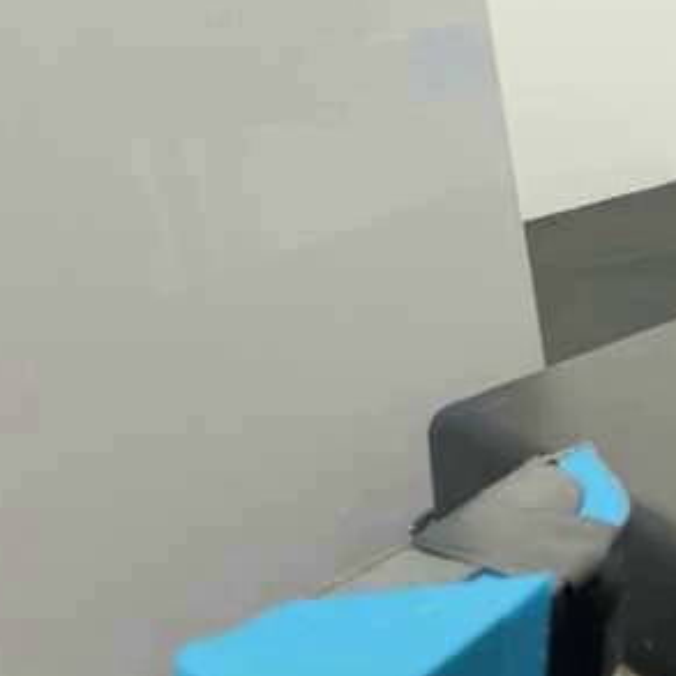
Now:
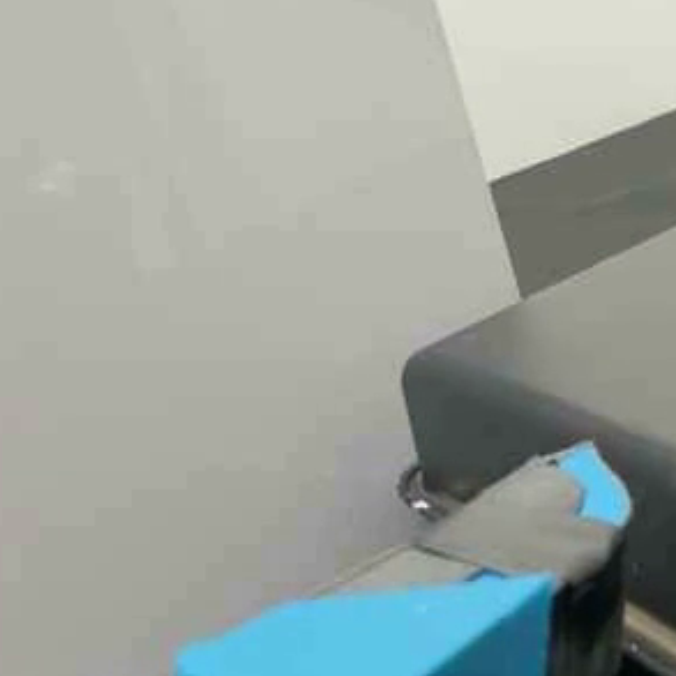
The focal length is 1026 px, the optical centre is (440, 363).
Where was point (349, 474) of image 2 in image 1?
[367, 515]
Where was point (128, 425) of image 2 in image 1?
[169, 450]
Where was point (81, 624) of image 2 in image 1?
[102, 636]
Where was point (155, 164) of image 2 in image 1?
[225, 206]
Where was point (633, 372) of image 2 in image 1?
[659, 454]
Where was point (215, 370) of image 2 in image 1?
[256, 404]
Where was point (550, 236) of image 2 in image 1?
[559, 291]
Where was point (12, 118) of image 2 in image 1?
[101, 151]
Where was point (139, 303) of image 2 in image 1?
[194, 335]
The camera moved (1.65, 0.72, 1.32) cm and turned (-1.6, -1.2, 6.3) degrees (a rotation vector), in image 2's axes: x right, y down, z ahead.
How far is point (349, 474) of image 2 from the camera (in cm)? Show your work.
Match in image 1: (367, 515)
Lens distortion: small
Corrected for the turn = (367, 515) rotated by (1.6, 1.2, -6.3) degrees = (404, 492)
Shift in x = 404 - 349 = 55 px
Pixels from centre = 404 - 440 = -36 px
Depth = (focal length * move right - pixels from centre * move ahead) / shift = (1026 * 1.65 - (-36) * 1.32) / 55 = (1692.9 - (-47.52)) / 55 = 1740.42 / 55 = 31.6 cm
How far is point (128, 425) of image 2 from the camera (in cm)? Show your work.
Match in image 1: (169, 450)
Lens distortion: small
Corrected for the turn = (169, 450) rotated by (1.6, 1.2, -6.3) degrees = (202, 449)
Shift in x = 202 - 128 = 74 px
Pixels from centre = 202 - 440 = -238 px
Depth = (focal length * move right - pixels from centre * move ahead) / shift = (1026 * 1.65 - (-238) * 1.32) / 74 = (1692.9 - (-314.16)) / 74 = 2007.06 / 74 = 27.1 cm
